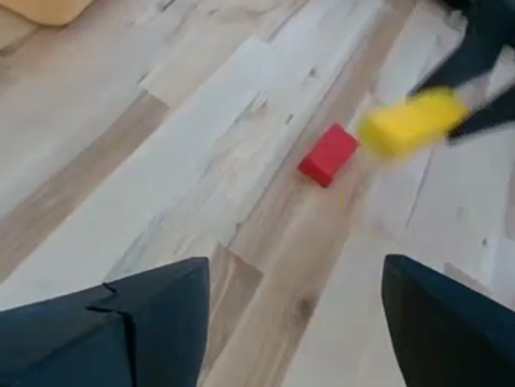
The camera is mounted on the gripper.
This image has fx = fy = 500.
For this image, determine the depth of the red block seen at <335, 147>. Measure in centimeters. 43.5 cm
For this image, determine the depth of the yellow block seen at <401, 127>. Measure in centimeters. 25.6 cm
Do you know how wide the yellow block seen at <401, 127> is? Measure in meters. 0.026 m
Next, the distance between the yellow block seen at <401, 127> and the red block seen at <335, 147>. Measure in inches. 7.0 in
